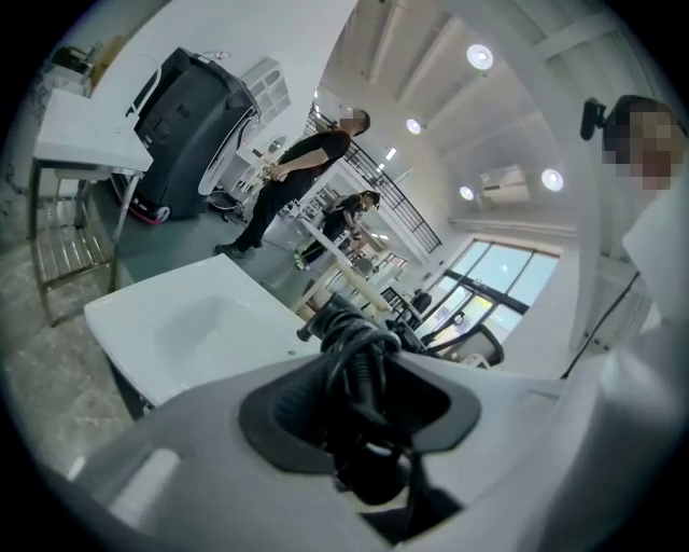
### which is deeper the point at (481, 268) or the point at (357, 184)
the point at (357, 184)

### Tell me the distance from the viewpoint to the point at (401, 323). (Unit: metres)
roughly 1.16 meters

### Is the point at (291, 317) nearer the camera than the point at (376, 161), or is it the reverse?
the point at (291, 317)

### need distance the point at (401, 323) to the point at (481, 268)
(Unit: metres)
roughly 4.99 meters

### Find the distance between the point at (434, 195) and the point at (239, 311). (Unit: metres)
roughly 6.76 meters

### camera distance: the point at (239, 311) less than the point at (434, 195)? Yes or no?
yes

